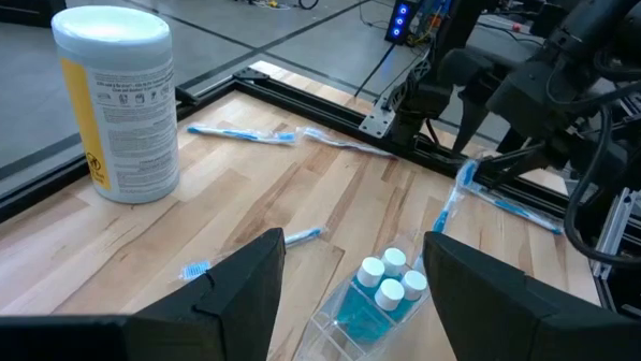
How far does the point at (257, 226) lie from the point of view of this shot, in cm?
Maybe 47.0 centimeters.
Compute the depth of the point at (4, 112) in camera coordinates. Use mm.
Looks like 1810 millimeters.
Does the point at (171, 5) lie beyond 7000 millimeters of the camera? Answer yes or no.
no
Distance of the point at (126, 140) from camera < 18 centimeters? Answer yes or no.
no
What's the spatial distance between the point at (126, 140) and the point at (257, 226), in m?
About 0.188 meters.
